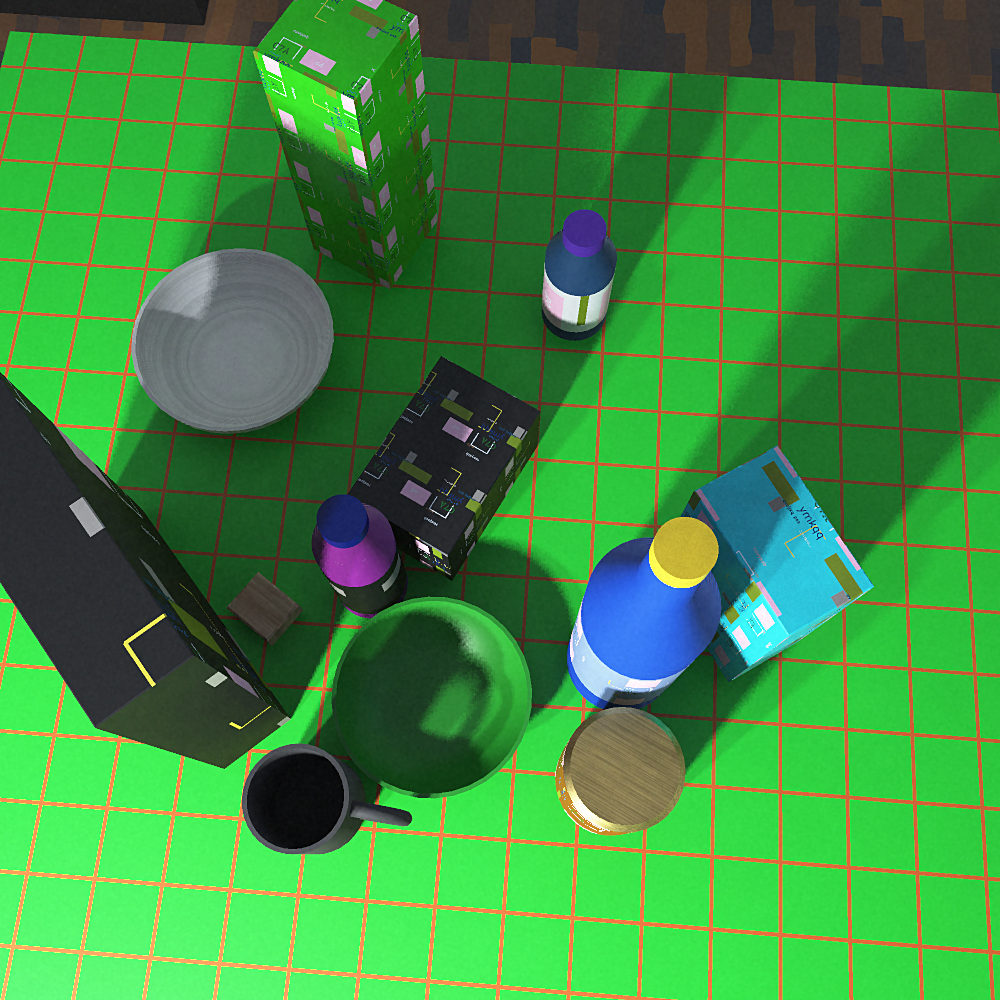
check: width of the bowl at (431,697) < 19 centimeters? yep
Depth to the box at (354,129), please. 69.5 centimeters
depth from camera for the mug at (308,802) 76.2 centimeters
